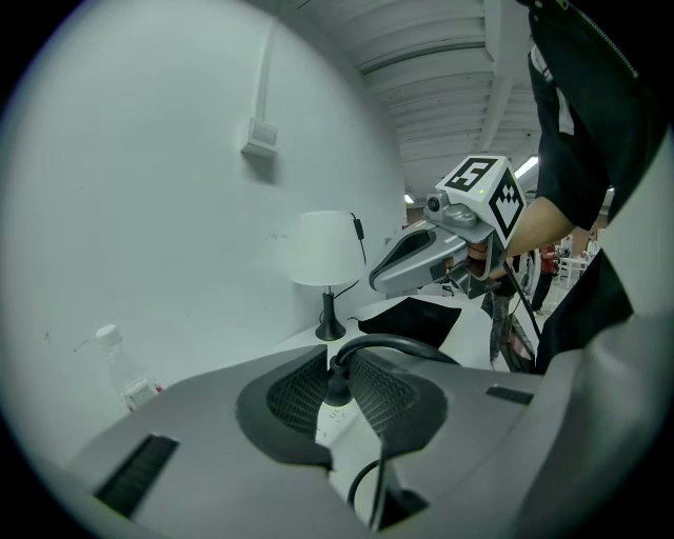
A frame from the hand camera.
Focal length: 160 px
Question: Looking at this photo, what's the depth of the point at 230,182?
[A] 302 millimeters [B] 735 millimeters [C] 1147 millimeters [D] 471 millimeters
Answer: [A] 302 millimeters

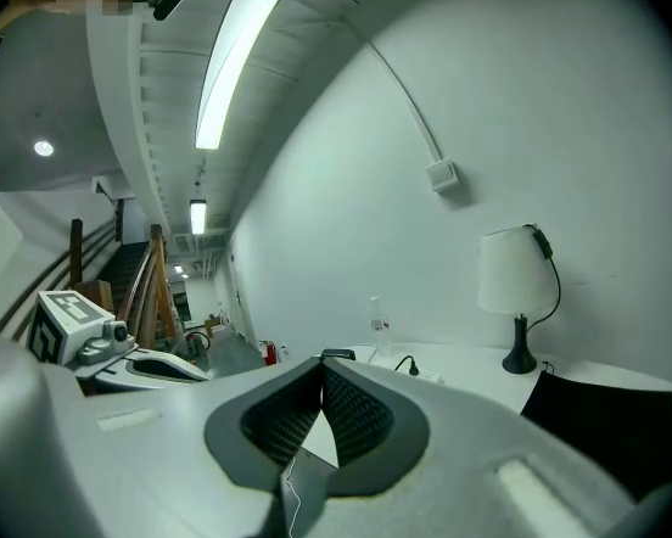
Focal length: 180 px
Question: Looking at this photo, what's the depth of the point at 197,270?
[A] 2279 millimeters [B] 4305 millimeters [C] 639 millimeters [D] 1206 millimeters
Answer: [B] 4305 millimeters

